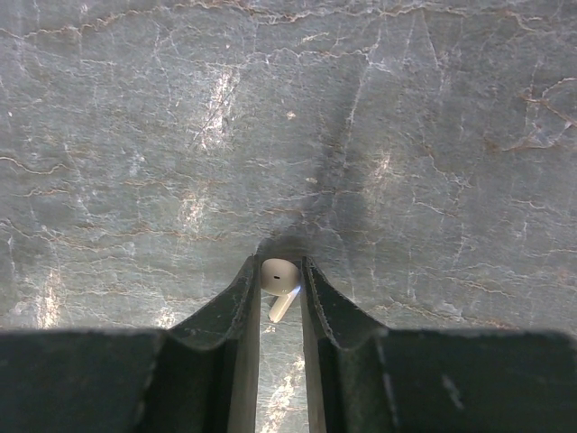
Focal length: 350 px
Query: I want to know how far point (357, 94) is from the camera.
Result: Around 13.0 centimetres.
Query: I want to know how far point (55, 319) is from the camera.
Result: Around 17.5 centimetres.
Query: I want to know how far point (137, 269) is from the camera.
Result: Around 16.2 centimetres.
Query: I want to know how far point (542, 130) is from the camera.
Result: Around 12.7 centimetres.
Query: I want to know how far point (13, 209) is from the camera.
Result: Around 15.8 centimetres.
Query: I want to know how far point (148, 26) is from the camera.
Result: Around 12.9 centimetres.
